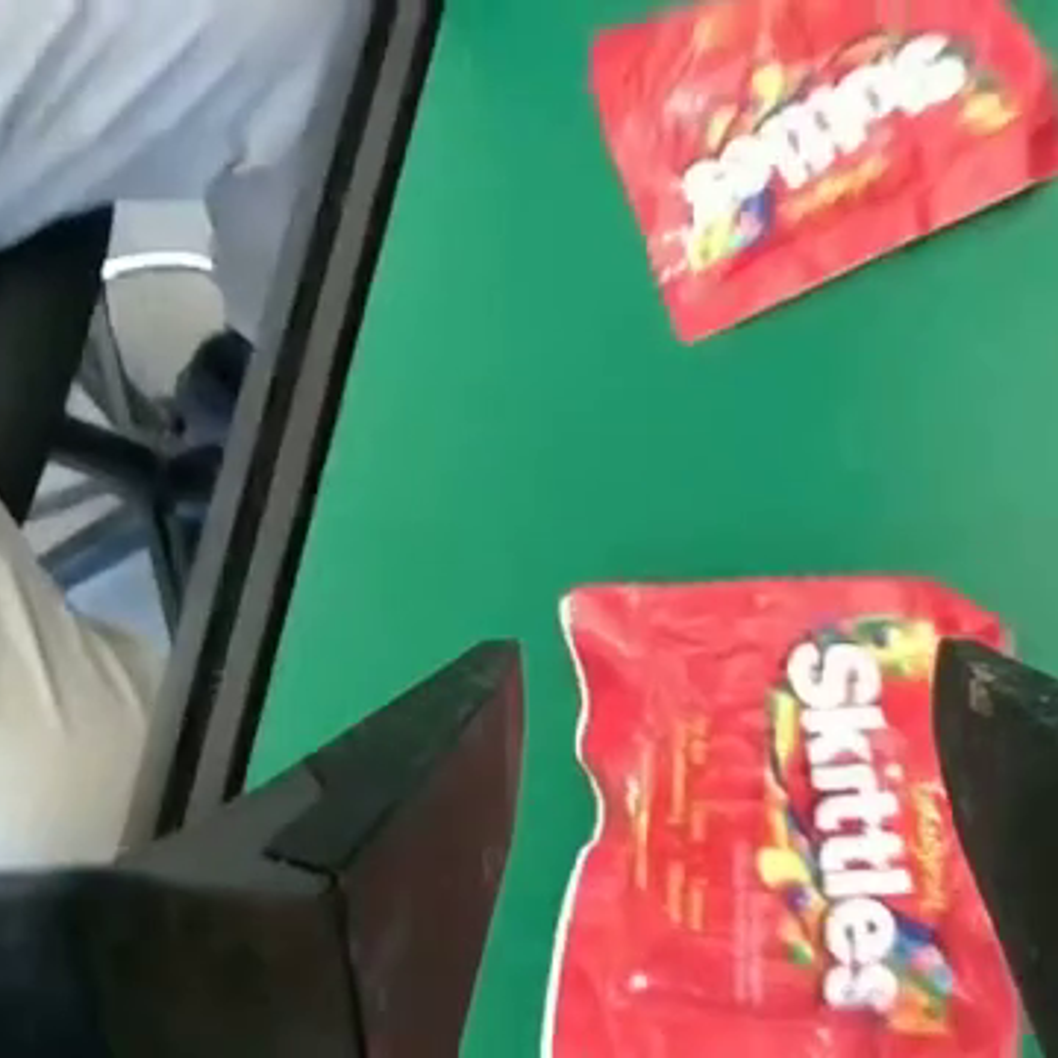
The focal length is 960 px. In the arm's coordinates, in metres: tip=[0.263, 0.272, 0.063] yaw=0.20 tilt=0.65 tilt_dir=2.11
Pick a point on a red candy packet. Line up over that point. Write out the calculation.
Red candy packet: pixel (774, 936)
Spot straight below the gripper: (788, 710)
Gap right in the image ≈ -0.003 m
Gap up in the image ≈ -0.036 m
Image right, in the arm's axes = (cos(yaw), sin(yaw)) = (cos(0.20), sin(0.20)) = (0.980, 0.199)
Image up, in the arm's axes = (-sin(yaw), cos(yaw)) = (-0.199, 0.980)
Move = gap right * image right + gap up * image up = -0.003 * (0.980, 0.199) + (-0.036) * (-0.199, 0.980) = (0.004, -0.036) m
Goal = tip + move = (0.263, 0.272) + (0.004, -0.036) = (0.267, 0.236) m
Distance to move = sqrt(0.004^2 + (-0.036)^2) = 0.036 m
Lined up to begin with (within 0.02 m)? 0.036 >= 0.02, so no
